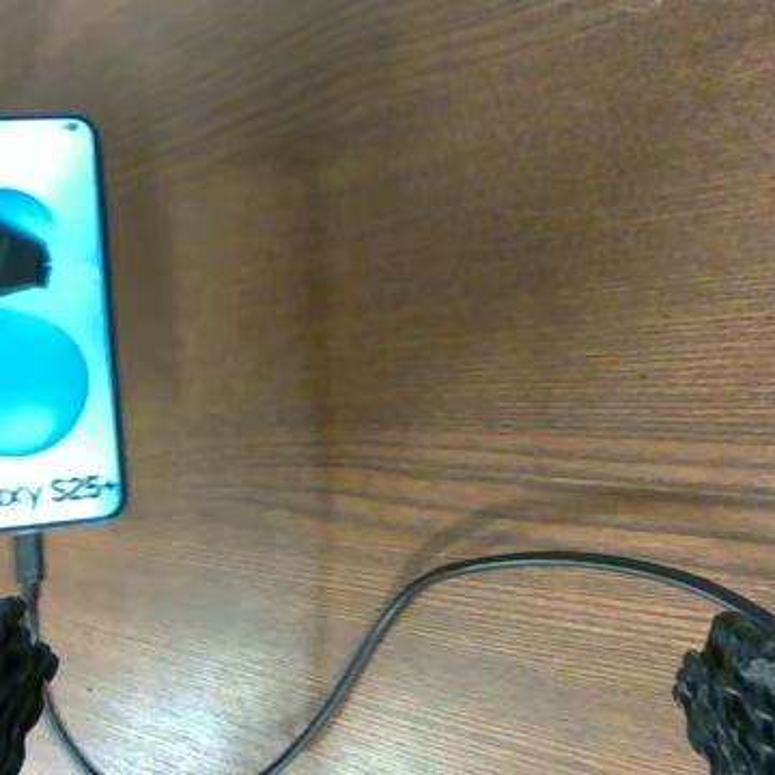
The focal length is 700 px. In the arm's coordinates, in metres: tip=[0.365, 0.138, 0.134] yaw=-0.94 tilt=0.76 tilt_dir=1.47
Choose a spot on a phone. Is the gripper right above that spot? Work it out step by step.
Phone: at (13, 354)
Spot straight below the gripper: (648, 522)
Error right in the image: about -0.207 m
Error up in the image: about 0.054 m
Image right, in the arm's axes = (cos(yaw), sin(yaw)) = (cos(-0.94), sin(-0.94)) = (0.590, -0.808)
Image up, in the arm's axes = (-sin(yaw), cos(yaw)) = (0.808, 0.590)
Move = error right * image right + error up * image up = -0.207 * (0.590, -0.808) + 0.054 * (0.808, 0.590) = (-0.078, 0.199) m
Target = tip + move = (0.365, 0.138) + (-0.078, 0.199) = (0.287, 0.337) m
Distance to move = sqrt((-0.078)^2 + 0.199^2) = 0.214 m
Lined up (within 0.02 m)? 0.214 >= 0.02, so no
